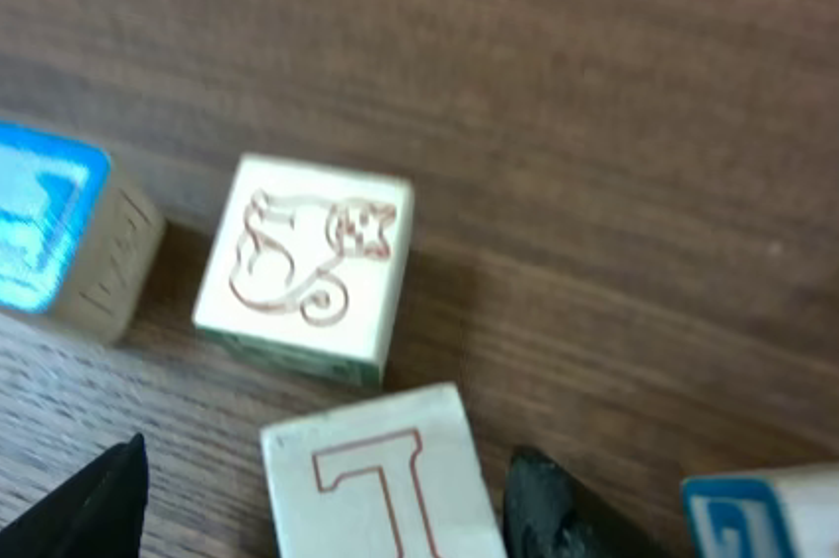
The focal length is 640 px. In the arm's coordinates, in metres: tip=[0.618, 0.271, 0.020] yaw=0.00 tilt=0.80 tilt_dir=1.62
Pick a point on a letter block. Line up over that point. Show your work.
Letter block: pixel (385, 527)
Going straight down, the gripper lands at: (324, 475)
Gap right in the picture ≈ 0.009 m
Gap up in the picture ≈ -0.006 m
Picture right, in the arm's axes = (cos(yaw), sin(yaw)) = (cos(0.00), sin(0.00)) = (1.000, 0.000)
Picture up, in the arm's axes = (-sin(yaw), cos(yaw)) = (0.000, 1.000)
Move = gap right × picture right + gap up × picture up = 0.009 × (1.000, 0.000) + (-0.006) × (0.000, 1.000) = (0.009, -0.006) m
New position = tip + move = (0.618, 0.271) + (0.009, -0.006) = (0.627, 0.265) m
Length of the move = √(0.009² + (-0.006)²) = 0.011 m
Lined up already (within 0.02 m)? 0.011 < 0.02, so yes
